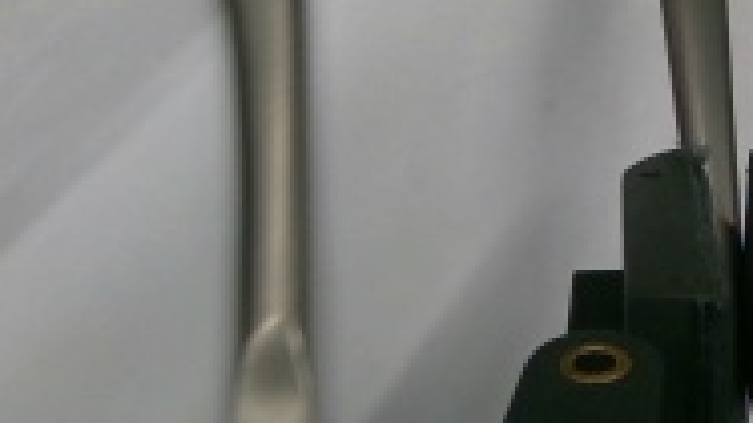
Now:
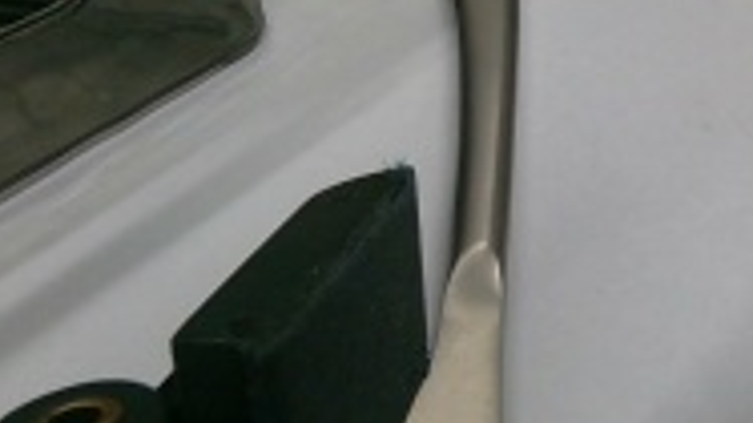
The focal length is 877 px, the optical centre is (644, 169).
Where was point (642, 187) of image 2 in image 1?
[474, 199]
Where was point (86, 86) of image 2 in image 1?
out of view
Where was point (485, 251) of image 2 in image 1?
[281, 326]
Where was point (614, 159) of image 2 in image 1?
[438, 166]
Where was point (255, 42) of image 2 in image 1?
out of view
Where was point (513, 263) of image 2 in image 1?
[322, 325]
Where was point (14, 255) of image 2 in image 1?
out of view
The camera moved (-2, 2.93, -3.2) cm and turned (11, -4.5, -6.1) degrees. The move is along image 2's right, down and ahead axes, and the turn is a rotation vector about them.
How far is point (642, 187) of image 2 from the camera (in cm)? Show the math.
In image 1: (474, 199)
Lens distortion: small
Without the rotation = (474, 199) rotated by (-11, 4.5, 6.1) degrees = (530, 354)
Shift in y = 354 - 187 = 167 px
Pixels from centre = 354 - 169 = 185 px
Depth = (focal length * move down - pixels from centre * move ahead) / shift = (877 * 2.93 - 185 * (-3.2)) / 167 = (2569.61 - (-592)) / 167 = 3161.61 / 167 = 18.9 cm
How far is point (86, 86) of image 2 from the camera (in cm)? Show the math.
In image 1: out of view, so can't triangulate
Depth by eye ≈ 16.8 cm
